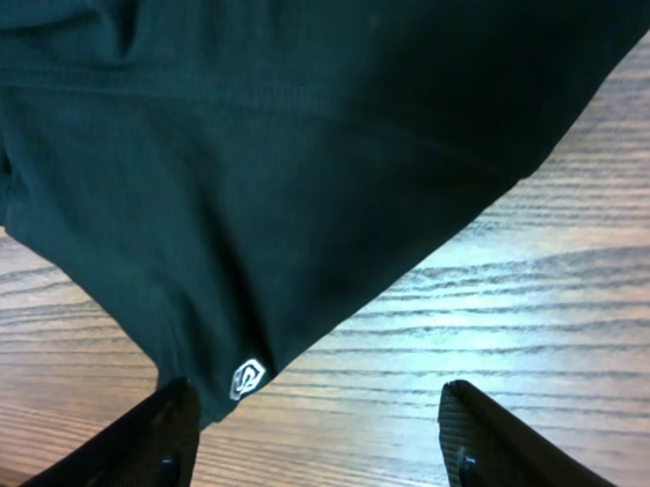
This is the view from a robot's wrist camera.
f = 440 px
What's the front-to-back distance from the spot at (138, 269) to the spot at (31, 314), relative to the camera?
About 1.6 in.
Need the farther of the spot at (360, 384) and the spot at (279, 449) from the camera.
The spot at (279, 449).
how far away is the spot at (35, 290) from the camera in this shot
About 8.3 in.
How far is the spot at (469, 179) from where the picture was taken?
About 5.2 in.
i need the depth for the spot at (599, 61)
About 4.5 in.
